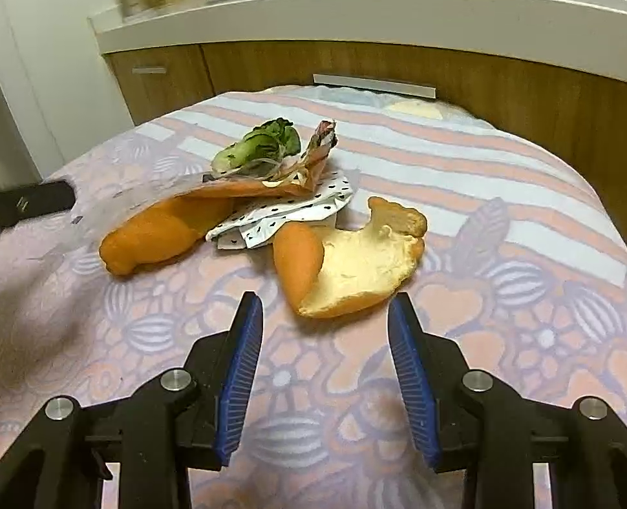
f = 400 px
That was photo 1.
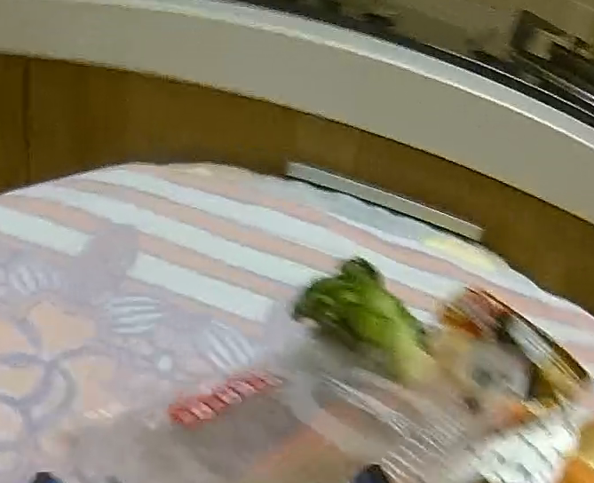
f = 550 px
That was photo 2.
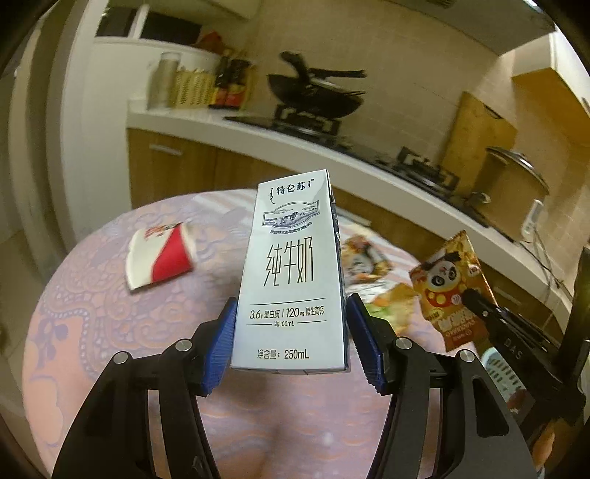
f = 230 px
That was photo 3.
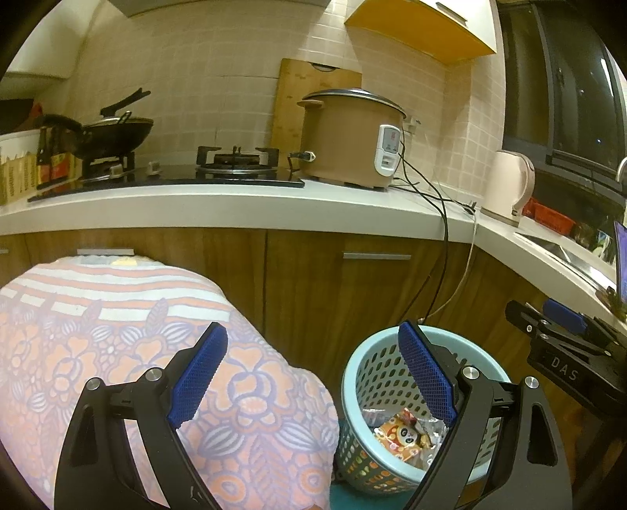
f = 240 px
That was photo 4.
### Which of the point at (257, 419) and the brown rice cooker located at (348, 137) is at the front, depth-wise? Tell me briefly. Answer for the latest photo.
The point at (257, 419), I think.

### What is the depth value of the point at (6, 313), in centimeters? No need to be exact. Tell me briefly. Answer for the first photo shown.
That's 24 cm.

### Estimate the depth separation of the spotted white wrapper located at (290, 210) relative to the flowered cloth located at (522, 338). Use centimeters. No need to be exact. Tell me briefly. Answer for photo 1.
5 cm.

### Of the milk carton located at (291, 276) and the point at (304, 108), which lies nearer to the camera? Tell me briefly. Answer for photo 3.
The closer one is the milk carton located at (291, 276).

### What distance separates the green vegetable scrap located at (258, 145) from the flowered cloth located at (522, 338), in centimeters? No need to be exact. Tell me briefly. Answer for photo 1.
approx 20 cm

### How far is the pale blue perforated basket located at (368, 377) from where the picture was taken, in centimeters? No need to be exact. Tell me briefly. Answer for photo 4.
Approximately 36 cm.

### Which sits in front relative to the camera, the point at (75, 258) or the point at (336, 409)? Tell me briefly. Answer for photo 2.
Pretty sure it's the point at (336, 409).

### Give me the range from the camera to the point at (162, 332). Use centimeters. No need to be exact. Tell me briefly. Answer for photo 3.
About 17 cm from the camera.

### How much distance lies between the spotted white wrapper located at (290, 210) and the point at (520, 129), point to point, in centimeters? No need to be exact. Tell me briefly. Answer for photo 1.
The distance is about 22 cm.

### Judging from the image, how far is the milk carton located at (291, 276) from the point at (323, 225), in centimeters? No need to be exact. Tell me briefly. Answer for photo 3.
That's roughly 3 cm.

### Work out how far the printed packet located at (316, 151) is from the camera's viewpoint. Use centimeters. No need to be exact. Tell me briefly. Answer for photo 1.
22 cm from the camera.

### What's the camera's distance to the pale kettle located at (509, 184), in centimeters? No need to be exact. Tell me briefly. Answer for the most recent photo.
It's 55 cm away.

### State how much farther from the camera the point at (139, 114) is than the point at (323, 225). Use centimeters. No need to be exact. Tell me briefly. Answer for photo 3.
The point at (139, 114) is farther by 35 cm.

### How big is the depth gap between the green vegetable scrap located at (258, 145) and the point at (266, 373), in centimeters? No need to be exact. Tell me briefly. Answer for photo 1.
8 cm farther.

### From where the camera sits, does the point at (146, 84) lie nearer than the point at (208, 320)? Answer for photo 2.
no

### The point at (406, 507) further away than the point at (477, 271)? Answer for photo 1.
no

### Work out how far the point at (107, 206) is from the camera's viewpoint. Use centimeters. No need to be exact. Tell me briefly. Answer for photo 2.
Close to 30 cm.

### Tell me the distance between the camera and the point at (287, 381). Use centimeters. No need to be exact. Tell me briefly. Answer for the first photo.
I'd say 17 cm.

